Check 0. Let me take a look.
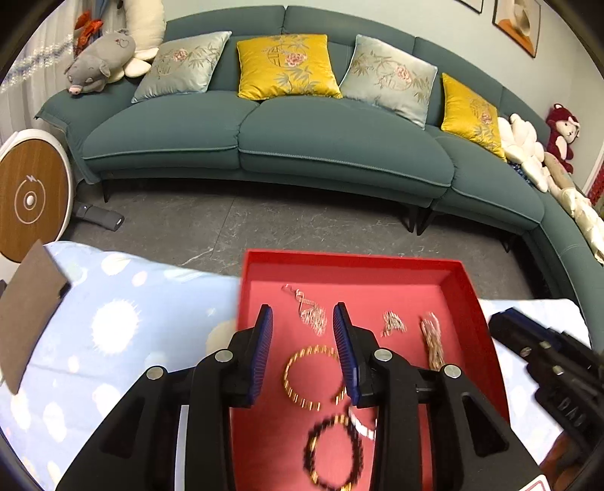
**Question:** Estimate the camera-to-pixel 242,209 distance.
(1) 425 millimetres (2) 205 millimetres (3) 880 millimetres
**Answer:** (3)

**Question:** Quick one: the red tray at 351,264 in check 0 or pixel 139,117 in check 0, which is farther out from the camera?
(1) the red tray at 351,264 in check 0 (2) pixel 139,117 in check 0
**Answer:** (2)

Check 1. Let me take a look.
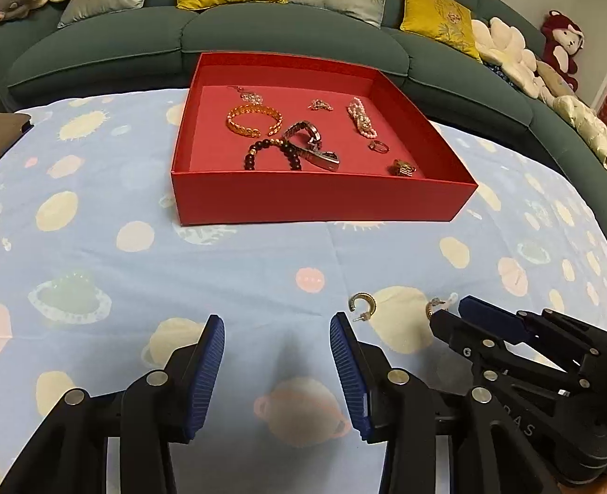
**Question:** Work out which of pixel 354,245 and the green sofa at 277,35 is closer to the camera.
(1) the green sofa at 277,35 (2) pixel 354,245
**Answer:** (2)

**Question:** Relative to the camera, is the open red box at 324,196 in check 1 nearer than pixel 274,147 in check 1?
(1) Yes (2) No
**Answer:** (1)

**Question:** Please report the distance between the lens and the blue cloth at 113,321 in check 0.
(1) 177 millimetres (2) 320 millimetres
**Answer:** (1)

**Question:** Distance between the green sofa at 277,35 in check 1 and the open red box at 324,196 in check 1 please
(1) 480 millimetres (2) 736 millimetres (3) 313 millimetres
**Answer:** (2)

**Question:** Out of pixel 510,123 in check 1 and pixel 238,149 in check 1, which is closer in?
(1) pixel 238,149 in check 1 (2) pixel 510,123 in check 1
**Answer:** (1)

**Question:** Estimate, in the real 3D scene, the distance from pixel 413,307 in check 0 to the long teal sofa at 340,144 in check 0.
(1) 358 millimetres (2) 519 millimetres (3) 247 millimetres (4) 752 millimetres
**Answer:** (2)

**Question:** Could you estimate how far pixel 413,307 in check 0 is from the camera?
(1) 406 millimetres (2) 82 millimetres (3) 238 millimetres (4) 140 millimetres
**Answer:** (3)

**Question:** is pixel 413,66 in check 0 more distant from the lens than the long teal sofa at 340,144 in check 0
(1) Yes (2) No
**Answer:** (1)

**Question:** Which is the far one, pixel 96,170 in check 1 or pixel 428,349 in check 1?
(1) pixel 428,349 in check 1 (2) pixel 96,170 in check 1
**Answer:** (2)

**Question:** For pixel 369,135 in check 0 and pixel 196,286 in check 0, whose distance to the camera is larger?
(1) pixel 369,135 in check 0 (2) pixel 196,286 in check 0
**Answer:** (1)

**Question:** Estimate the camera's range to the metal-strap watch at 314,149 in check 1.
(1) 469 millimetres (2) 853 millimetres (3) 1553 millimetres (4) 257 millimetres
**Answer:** (4)

